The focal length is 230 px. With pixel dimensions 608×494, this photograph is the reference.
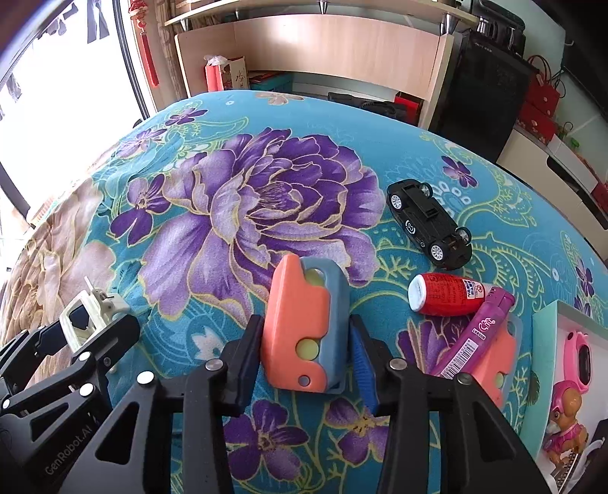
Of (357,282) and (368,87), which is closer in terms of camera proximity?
(357,282)

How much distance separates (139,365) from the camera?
10.6 cm

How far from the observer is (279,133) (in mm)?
224

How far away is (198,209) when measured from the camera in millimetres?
167

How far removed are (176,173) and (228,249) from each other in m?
0.112

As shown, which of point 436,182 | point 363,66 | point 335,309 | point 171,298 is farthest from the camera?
point 363,66

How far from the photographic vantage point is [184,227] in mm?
159

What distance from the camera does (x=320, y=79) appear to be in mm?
1196

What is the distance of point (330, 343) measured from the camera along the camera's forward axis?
0.330ft

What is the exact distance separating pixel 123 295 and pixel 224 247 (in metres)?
0.085

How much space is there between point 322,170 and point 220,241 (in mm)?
105

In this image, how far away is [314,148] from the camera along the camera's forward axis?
0.680 ft

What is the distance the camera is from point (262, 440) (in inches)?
3.54

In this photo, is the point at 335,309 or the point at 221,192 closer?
the point at 335,309

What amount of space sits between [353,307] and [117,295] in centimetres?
15.8

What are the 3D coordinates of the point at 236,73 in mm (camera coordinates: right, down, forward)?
(-351, -994, 899)

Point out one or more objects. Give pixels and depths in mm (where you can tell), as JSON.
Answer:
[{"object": "teal-edged box", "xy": [543, 342]}, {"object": "pink tube", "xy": [479, 338], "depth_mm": 99}, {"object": "small red bottle", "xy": [445, 296], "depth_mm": 114}, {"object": "black toy car", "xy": [429, 224], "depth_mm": 135}]

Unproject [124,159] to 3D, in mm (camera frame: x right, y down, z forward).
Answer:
(-228, -130, 212)
